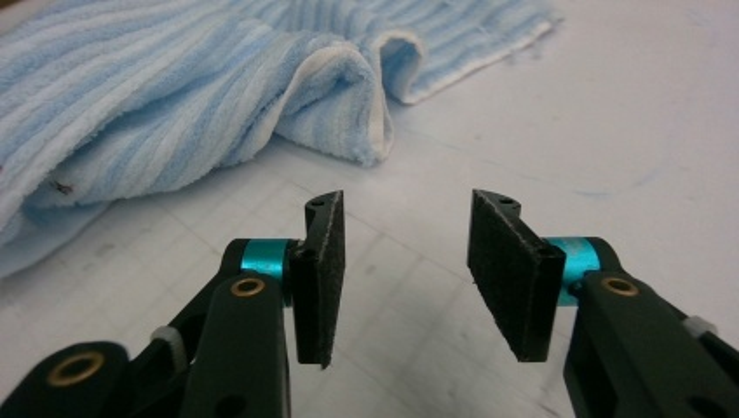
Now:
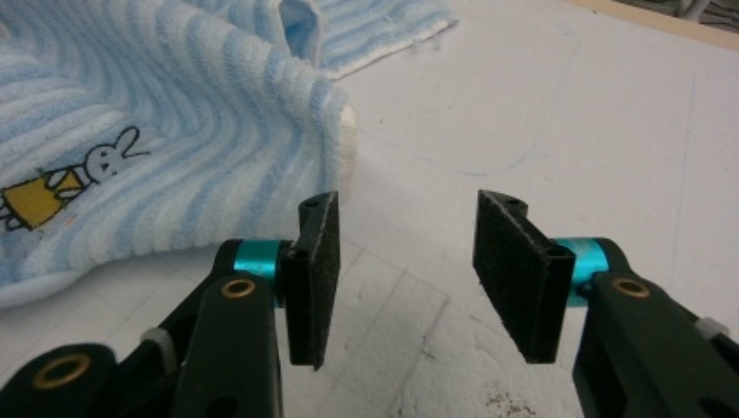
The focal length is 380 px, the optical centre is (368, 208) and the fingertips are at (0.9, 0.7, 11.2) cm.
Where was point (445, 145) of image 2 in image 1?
[554, 161]
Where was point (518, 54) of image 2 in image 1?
[638, 54]
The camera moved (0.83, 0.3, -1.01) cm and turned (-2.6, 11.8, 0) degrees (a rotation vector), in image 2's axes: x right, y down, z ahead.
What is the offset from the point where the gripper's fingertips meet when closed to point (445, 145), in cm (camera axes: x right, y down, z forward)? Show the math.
Same point in image 1: (554, 161)
Lens distortion: small
With the camera's turn undone = (554, 161) rotated by (2.6, -11.8, 0) degrees = (466, 147)
Parallax in x = 466 - 445 = 21 px
Pixels from centre = 466 - 368 = 98 px
Depth = (focal length * move right - pixels from centre * move ahead) / parallax = (380 * 0.83 - 98 * (-1.01)) / 21 = (315.4 - (-98.98)) / 21 = 414.38 / 21 = 19.7 cm
Right of the camera = (x - centre x) * depth / focal length = (445 - 368) * 19.7 / 380 = 4.0 cm
Down from the camera = (y - centre y) * depth / focal length = (145 - 208) * 19.7 / 380 = -3.3 cm
From the fingertips = (right, down, depth) - fingertips = (4.0, -3.3, 19.7) - (0.9, 0.7, 11.2) = (3.1, -4.0, 8.5) cm
Between the fingers? no
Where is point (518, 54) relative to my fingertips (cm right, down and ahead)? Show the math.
Same point in image 1: (638, 54)
Lens distortion: small
With the camera's turn undone = (638, 54) rotated by (2.6, -11.8, 0) degrees = (538, 52)
Parallax in x = 538 - 518 = 20 px
Pixels from centre = 538 - 368 = 170 px
Depth = (focal length * move right - pixels from centre * move ahead) / parallax = (380 * 0.83 - 170 * (-1.01)) / 20 = (315.4 - (-171.7)) / 20 = 487.1 / 20 = 24.4 cm
Right of the camera = (x - centre x) * depth / focal length = (518 - 368) * 24.4 / 380 = 9.6 cm
Down from the camera = (y - centre y) * depth / focal length = (54 - 208) * 24.4 / 380 = -9.9 cm
From the fingertips = (right, down, depth) - fingertips = (9.6, -9.9, 24.4) - (0.9, 0.7, 11.2) = (8.7, -10.6, 13.2) cm
Between the fingers? no
